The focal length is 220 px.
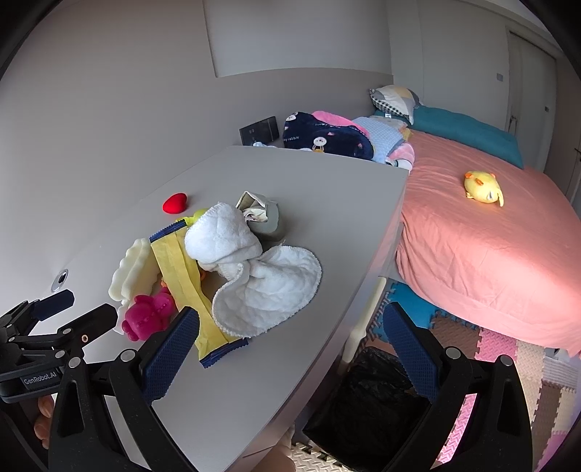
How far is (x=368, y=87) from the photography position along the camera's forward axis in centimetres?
135.3

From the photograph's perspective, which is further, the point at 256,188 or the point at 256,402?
the point at 256,188

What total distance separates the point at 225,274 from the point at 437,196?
0.900 meters

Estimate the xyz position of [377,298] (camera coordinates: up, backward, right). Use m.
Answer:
(-0.141, -0.540, 0.228)

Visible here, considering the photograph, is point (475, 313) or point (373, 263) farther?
point (475, 313)

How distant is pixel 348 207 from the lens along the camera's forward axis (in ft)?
0.997

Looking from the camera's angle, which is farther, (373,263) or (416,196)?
(416,196)

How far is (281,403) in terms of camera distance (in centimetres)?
13.8

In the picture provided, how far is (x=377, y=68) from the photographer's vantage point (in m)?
1.451

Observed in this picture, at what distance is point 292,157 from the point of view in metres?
0.460

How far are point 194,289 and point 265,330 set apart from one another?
0.236ft

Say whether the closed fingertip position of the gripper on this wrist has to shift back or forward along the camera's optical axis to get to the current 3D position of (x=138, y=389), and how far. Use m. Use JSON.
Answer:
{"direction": "back", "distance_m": 0.083}

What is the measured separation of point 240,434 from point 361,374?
655 mm

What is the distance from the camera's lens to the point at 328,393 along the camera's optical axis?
56.7cm

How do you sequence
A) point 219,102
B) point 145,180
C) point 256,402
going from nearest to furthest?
point 256,402 < point 145,180 < point 219,102

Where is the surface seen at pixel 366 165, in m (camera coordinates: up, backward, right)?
(0.154, -0.396, 0.148)

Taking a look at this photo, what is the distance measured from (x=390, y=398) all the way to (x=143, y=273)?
0.851 m

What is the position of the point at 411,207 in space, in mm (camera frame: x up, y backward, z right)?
(137, -731, 448)

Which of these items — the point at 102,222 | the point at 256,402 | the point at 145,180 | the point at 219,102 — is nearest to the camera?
the point at 256,402

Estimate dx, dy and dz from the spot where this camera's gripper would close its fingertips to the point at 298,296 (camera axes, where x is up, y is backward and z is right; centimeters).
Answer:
(-1.2, -7.6, 0.7)

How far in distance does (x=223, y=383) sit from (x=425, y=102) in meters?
3.089

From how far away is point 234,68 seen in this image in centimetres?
48.8

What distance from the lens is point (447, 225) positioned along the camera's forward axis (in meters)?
0.659

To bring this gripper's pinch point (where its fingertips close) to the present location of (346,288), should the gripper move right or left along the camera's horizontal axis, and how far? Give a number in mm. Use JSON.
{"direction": "right", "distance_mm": 54}

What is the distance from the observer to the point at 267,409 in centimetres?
13.5

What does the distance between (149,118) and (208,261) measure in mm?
439

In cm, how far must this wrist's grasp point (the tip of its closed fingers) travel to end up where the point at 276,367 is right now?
7.1
